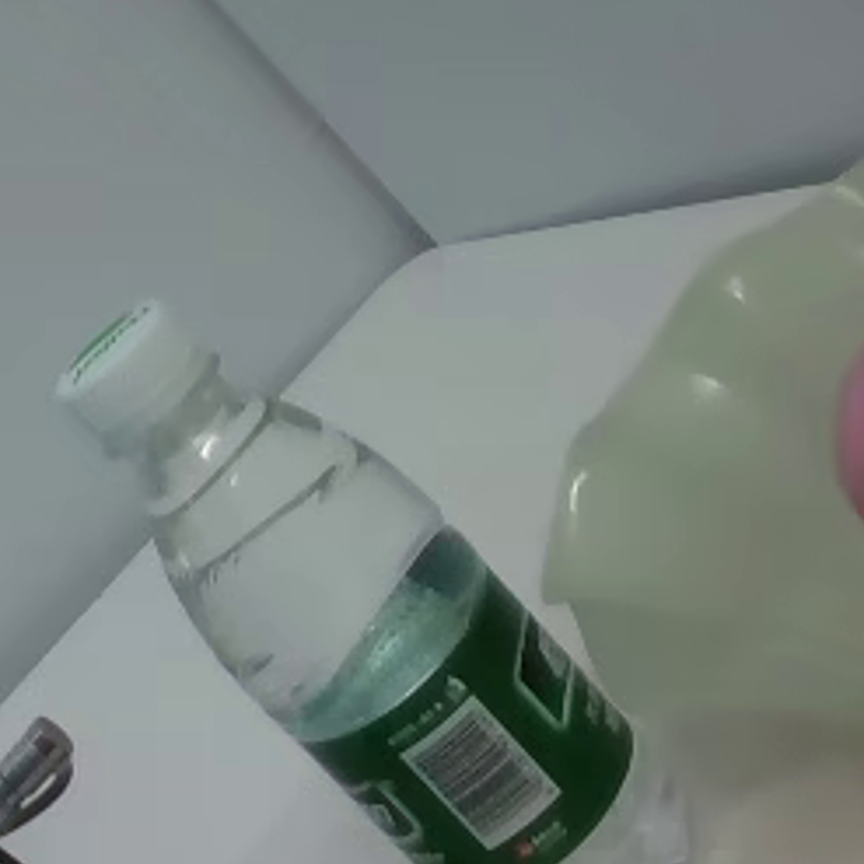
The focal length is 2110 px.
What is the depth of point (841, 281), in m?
0.56
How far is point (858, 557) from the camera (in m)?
0.51
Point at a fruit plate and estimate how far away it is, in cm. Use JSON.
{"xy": [711, 561], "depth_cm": 52.4}
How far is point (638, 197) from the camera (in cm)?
81.6
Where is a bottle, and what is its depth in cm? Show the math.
Pixel: (316, 564)
Opposite edges: (281, 721), (464, 543)
Size in the image = √((464 - 281)² + (721 - 543)²) = 255 px
Real size ≈ 5.6 cm
Distance from the camera = focal length · real size / size in the image = 2110 · 5.6 / 255 = 46.3 cm
